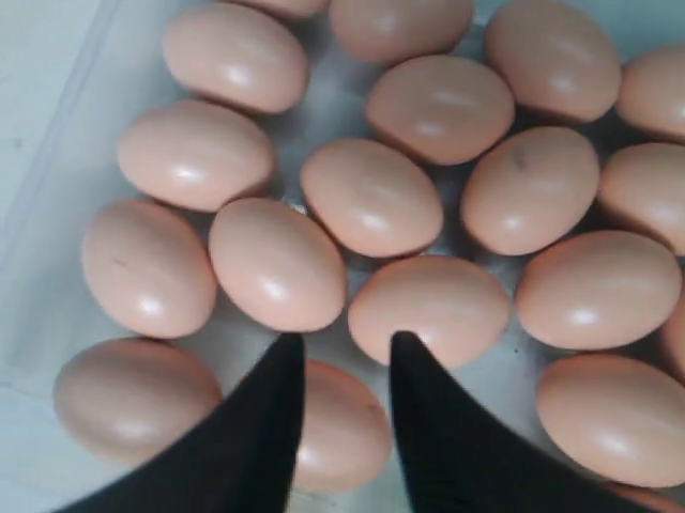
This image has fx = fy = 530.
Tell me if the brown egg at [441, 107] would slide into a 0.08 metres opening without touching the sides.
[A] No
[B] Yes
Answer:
B
